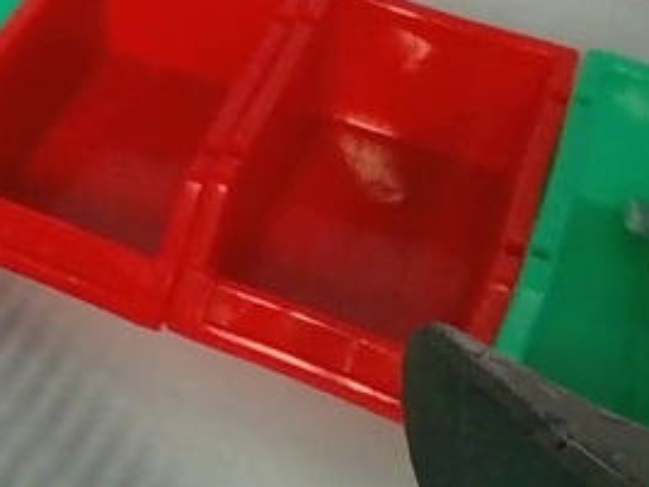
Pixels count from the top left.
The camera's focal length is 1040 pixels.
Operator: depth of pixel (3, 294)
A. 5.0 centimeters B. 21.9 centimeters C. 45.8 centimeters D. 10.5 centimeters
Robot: C. 45.8 centimeters
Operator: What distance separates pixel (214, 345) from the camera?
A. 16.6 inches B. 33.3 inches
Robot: A. 16.6 inches
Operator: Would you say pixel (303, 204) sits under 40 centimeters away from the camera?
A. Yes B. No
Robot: B. No
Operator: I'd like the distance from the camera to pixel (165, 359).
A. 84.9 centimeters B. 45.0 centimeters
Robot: B. 45.0 centimeters
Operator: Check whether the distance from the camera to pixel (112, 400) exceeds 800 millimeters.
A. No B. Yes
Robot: A. No
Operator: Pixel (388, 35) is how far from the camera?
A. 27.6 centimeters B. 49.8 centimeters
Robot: B. 49.8 centimeters
